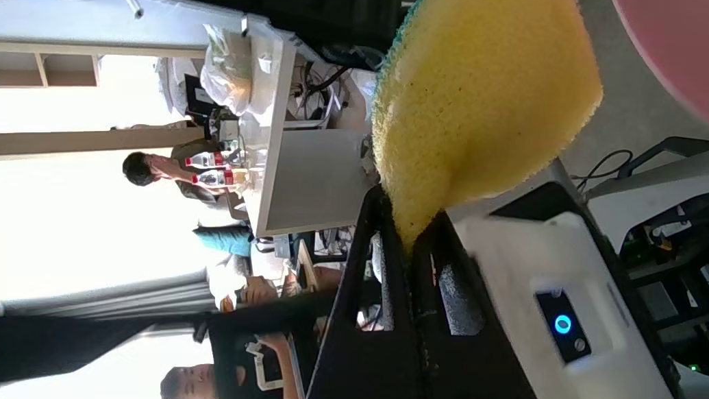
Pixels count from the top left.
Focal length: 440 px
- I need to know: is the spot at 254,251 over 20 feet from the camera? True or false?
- False
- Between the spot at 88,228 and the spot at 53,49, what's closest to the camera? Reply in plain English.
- The closer one is the spot at 53,49.
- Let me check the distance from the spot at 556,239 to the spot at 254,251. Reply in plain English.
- Close to 10.8 feet.
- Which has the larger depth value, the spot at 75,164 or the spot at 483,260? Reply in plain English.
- The farther one is the spot at 75,164.
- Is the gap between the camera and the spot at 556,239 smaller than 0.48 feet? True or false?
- False
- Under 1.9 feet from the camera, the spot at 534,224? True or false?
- True
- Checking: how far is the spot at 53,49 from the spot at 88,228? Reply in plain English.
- Close to 4.8 feet.
